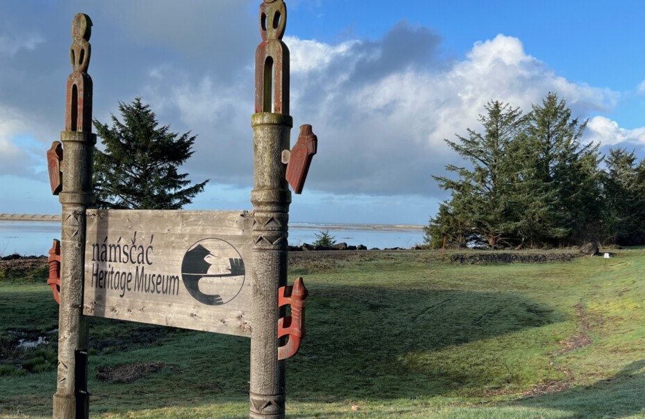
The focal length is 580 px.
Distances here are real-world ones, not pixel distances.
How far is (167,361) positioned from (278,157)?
8.54 meters

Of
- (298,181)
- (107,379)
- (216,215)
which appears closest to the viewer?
(298,181)

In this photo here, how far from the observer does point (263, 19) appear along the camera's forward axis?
4723 millimetres

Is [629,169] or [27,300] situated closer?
[27,300]

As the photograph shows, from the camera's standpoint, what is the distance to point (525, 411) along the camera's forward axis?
23.5ft

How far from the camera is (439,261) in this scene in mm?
27774

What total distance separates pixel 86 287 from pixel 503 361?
9630mm

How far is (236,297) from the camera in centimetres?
497

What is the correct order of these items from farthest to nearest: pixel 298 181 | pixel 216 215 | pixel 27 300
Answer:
1. pixel 27 300
2. pixel 216 215
3. pixel 298 181

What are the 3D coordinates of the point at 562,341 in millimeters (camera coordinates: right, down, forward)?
(5979, 3302, 14428)

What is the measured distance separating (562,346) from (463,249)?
73.4 feet

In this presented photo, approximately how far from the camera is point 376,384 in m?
11.0

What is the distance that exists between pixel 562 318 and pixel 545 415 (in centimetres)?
1093

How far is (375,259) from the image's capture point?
26.5 metres

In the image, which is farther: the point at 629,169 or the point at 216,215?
the point at 629,169

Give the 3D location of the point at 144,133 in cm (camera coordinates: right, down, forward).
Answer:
(-903, -386, 2904)

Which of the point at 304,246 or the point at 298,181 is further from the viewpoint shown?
the point at 304,246

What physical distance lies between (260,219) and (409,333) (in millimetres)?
11100

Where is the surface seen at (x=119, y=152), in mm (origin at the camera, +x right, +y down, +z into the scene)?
(-10208, -2872, 28886)

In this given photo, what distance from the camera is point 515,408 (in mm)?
7489

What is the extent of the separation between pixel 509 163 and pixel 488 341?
29.3 m

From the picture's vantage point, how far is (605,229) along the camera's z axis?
4439cm

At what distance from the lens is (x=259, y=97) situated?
4.67 meters
